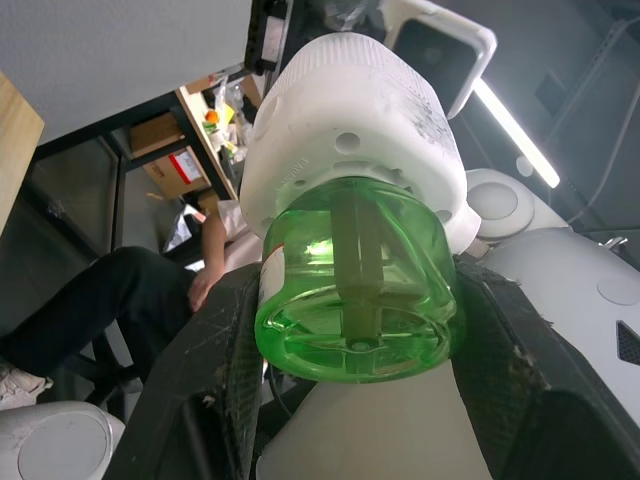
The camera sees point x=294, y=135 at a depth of 3.4 inches.
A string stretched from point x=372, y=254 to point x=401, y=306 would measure 0.4 inches.
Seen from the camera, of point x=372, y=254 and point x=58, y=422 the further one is point x=58, y=422.
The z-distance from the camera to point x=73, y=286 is 35.7 inches.
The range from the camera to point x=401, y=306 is 2.8 inches.
